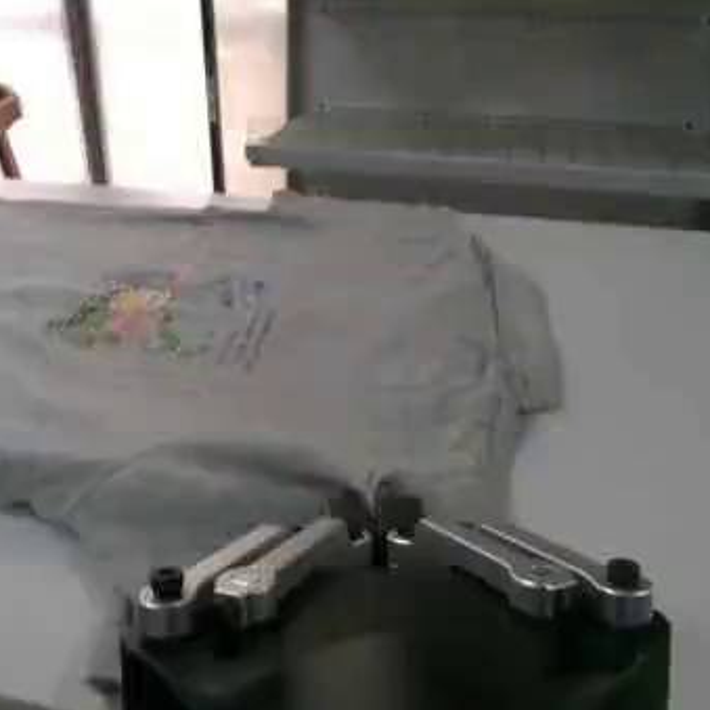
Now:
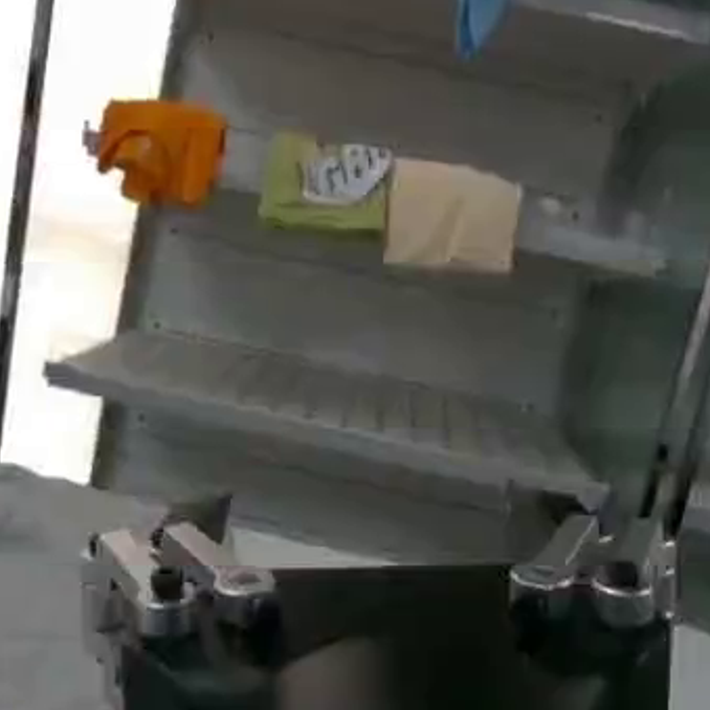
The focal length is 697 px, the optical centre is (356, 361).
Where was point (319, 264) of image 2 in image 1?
[465, 16]
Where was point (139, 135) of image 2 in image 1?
out of view
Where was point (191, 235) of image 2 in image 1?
[340, 12]
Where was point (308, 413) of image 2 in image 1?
[477, 155]
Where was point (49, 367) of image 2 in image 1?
[250, 150]
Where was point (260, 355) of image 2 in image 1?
[420, 117]
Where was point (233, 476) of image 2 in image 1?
hidden
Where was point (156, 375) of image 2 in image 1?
[338, 144]
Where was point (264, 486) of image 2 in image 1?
hidden
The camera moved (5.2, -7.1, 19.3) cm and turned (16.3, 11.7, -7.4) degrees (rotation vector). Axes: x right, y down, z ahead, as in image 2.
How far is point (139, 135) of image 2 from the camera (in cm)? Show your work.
In image 1: out of view, so can't triangulate
Depth by eye ≈ 101.4 cm
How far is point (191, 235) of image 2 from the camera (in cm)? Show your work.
In image 1: (340, 12)
Lens distortion: small
Corrected for the turn = (340, 12) rotated by (-16.3, -11.7, 7.4) degrees = (233, 222)
Parallax in x = 233 - 191 = 42 px
Pixels from centre = 233 - 356 = -123 px
Depth = (focal length * move right - pixels from centre * move ahead) / parallax = (697 * 5.2 - (-123) * 19.3) / 42 = (3624.4 - (-2373.9)) / 42 = 5998.3 / 42 = 142.8 cm
